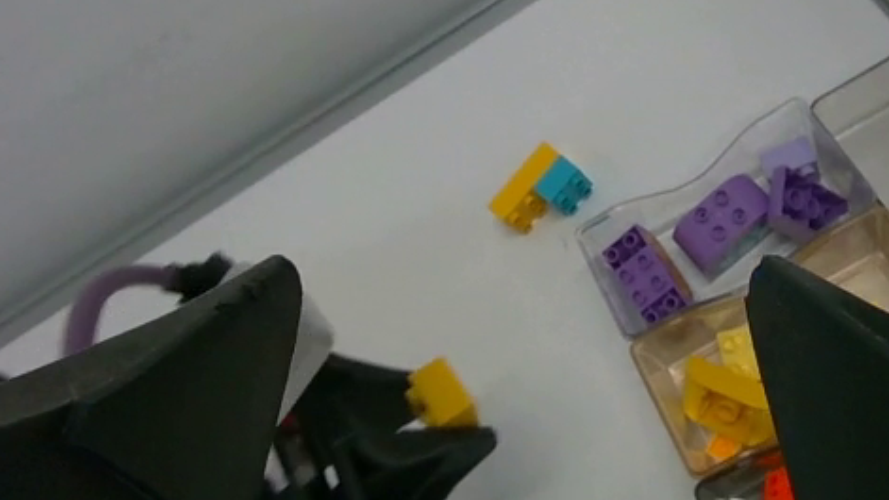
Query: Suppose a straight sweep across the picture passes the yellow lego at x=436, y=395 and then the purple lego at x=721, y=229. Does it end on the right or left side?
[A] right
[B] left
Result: A
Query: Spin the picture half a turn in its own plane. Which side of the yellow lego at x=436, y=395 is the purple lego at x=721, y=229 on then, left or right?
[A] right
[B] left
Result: B
